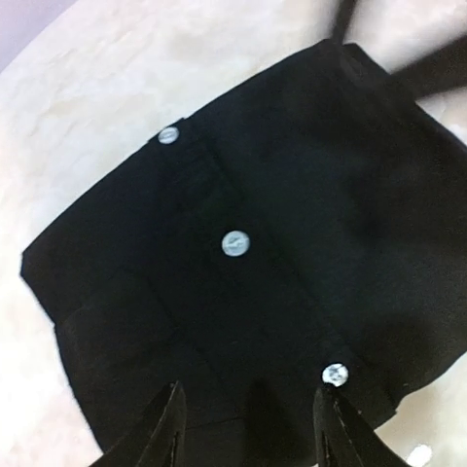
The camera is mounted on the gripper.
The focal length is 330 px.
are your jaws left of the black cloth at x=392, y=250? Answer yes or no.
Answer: yes
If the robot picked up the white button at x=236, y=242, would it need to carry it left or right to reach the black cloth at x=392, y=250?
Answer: right
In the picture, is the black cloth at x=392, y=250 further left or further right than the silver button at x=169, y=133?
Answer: right
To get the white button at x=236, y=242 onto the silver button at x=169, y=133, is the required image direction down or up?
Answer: up
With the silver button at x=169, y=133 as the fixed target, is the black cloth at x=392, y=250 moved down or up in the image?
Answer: up
